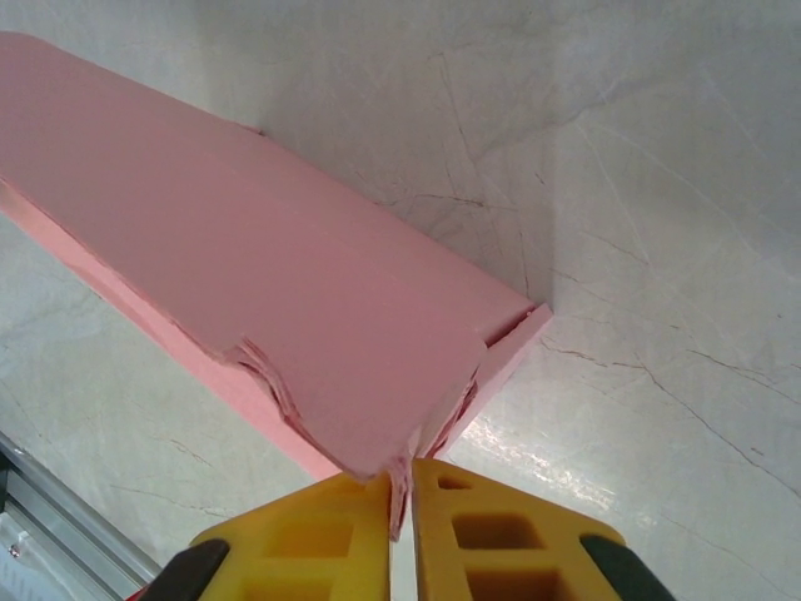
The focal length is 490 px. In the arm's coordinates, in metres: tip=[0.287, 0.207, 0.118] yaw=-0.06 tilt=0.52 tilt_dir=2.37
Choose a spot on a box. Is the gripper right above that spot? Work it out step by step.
Box: at (252, 239)
Spot straight below the gripper: (511, 360)
Error right in the picture ≈ -0.035 m
Error up in the picture ≈ 0.047 m
Picture right, in the arm's axes = (cos(yaw), sin(yaw)) = (cos(-0.06), sin(-0.06)) = (0.998, -0.060)
Picture up, in the arm's axes = (-sin(yaw), cos(yaw)) = (0.060, 0.998)
Move = error right × picture right + error up × picture up = -0.035 × (0.998, -0.060) + 0.047 × (0.060, 0.998) = (-0.032, 0.049) m
Target = tip + move = (0.287, 0.207) + (-0.032, 0.049) = (0.255, 0.256) m
Distance to move = √((-0.032)² + 0.049²) = 0.059 m
Lined up (within 0.02 m)? 0.059 ≥ 0.02, so no
